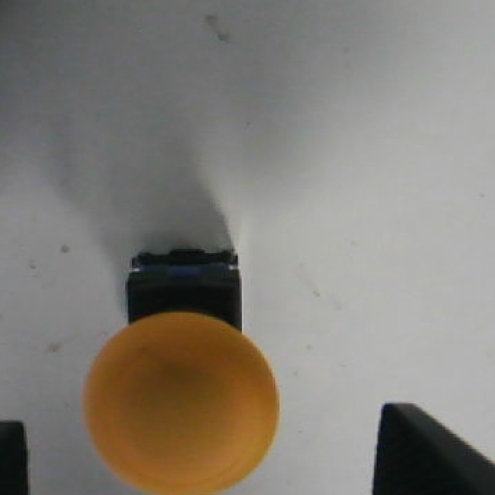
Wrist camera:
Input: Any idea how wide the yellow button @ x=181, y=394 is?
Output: 0.037 meters
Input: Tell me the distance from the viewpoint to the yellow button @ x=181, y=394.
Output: 0.130 meters
